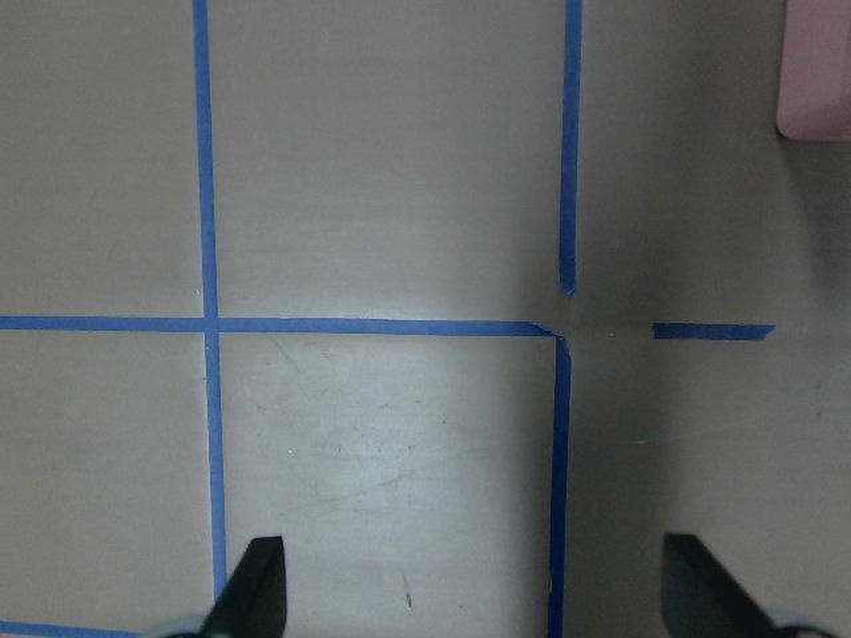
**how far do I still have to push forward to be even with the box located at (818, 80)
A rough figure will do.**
Around 18 centimeters to go.

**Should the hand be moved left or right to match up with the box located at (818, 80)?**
Confirmed: right.

